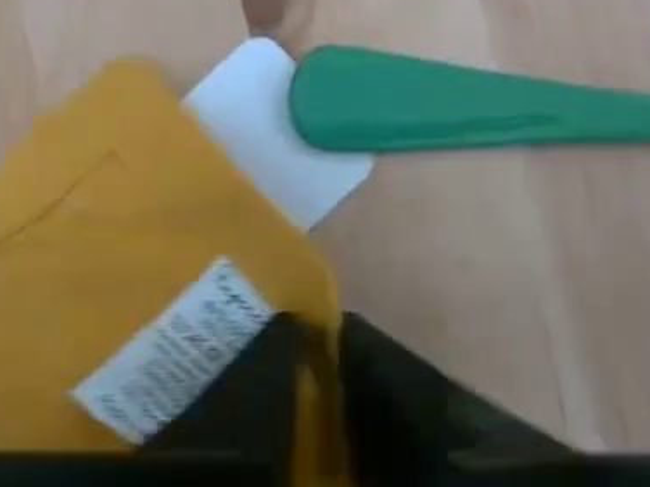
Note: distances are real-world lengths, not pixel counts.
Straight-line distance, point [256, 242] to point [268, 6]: 4.6 cm.
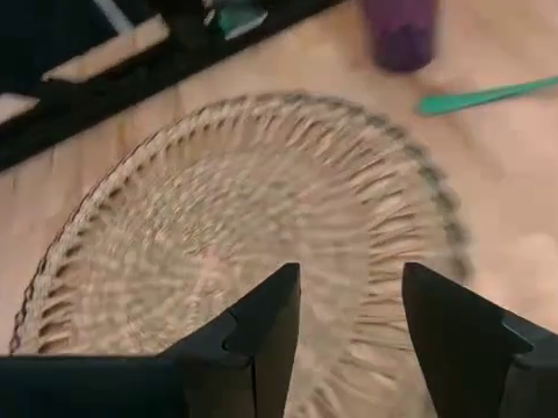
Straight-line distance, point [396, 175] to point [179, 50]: 31.4 cm.
